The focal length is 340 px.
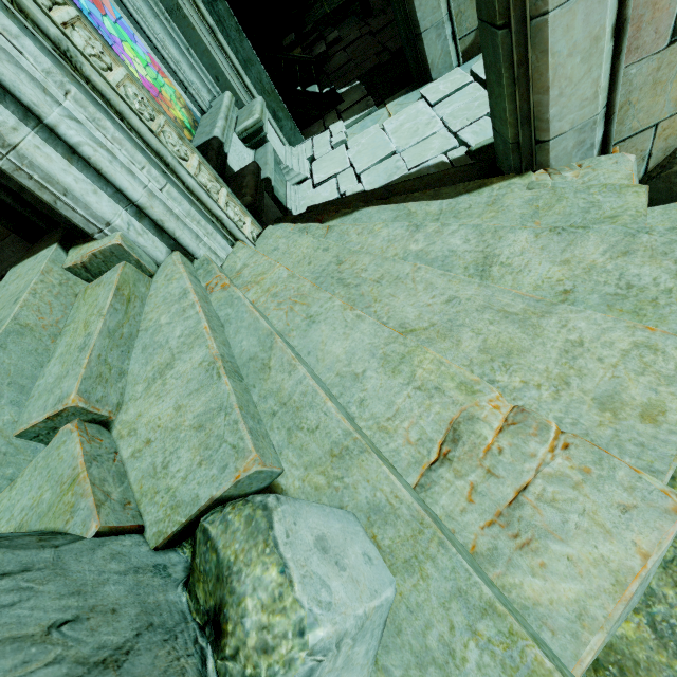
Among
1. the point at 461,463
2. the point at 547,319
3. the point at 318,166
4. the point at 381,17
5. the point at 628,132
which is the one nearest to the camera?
the point at 461,463

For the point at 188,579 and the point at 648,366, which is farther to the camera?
the point at 648,366

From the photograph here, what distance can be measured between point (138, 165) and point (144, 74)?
13.8 ft

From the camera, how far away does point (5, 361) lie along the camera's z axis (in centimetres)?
214

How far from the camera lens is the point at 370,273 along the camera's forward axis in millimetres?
2613

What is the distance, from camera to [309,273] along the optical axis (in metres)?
3.01

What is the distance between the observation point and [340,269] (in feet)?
9.27

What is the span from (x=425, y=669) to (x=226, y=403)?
124 cm

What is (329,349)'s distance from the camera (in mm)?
2168

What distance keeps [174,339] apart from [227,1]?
7.11 meters

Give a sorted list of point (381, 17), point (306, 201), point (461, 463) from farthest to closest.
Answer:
1. point (381, 17)
2. point (306, 201)
3. point (461, 463)

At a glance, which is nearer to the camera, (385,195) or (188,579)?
(188,579)

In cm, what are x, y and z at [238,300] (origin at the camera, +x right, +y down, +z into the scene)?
(-74, -28, 249)

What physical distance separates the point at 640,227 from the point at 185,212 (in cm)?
339

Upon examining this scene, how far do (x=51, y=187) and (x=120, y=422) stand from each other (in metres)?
1.78

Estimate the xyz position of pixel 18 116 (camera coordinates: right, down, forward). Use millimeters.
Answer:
(-2103, -1456, 2225)

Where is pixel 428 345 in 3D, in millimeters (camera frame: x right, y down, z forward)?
(547, 42, 2049)

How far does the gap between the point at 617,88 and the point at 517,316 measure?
236 centimetres

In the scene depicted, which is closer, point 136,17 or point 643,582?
point 643,582

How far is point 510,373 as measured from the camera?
5.74 feet

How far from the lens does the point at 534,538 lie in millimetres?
1207

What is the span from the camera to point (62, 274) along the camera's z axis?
2.76m

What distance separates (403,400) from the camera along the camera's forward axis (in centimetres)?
174
